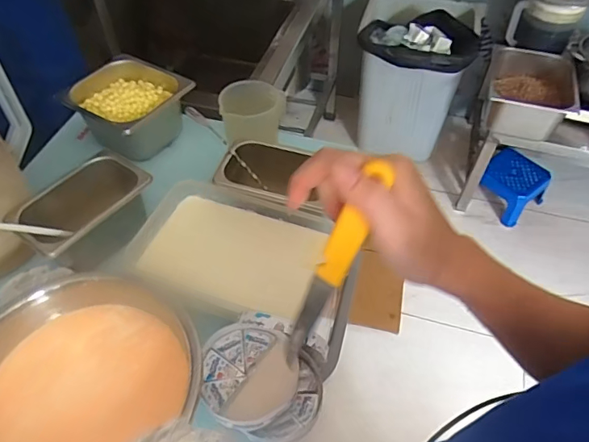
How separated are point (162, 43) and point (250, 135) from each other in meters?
0.880

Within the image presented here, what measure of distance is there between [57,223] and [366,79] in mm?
1277

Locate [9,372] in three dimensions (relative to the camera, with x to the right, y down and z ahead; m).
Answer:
(-0.290, 0.154, 0.470)

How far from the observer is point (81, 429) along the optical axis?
470 millimetres

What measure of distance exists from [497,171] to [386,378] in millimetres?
881

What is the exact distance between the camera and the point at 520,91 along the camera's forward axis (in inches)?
61.39

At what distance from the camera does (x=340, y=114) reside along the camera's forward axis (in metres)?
2.254

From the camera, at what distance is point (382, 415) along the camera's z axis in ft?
4.194

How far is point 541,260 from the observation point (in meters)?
1.667

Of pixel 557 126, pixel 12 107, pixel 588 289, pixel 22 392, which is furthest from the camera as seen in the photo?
pixel 588 289

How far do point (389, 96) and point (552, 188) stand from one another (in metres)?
0.718

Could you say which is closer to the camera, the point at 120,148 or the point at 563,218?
the point at 120,148

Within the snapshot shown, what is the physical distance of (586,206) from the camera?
175.2 cm

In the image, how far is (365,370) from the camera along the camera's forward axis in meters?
1.335

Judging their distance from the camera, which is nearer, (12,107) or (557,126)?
(12,107)

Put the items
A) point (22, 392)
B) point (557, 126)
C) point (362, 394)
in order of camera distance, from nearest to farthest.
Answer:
point (22, 392)
point (362, 394)
point (557, 126)

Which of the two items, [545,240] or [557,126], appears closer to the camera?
[557,126]

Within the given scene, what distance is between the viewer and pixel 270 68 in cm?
148.4

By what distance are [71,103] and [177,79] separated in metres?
0.175

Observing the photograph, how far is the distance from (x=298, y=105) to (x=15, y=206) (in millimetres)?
1559

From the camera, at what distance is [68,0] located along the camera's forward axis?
2.894ft

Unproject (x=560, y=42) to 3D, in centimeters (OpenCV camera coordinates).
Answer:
(90.9, -61.1, 158.0)

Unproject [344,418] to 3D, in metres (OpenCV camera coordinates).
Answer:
(0.137, 0.536, 1.257)
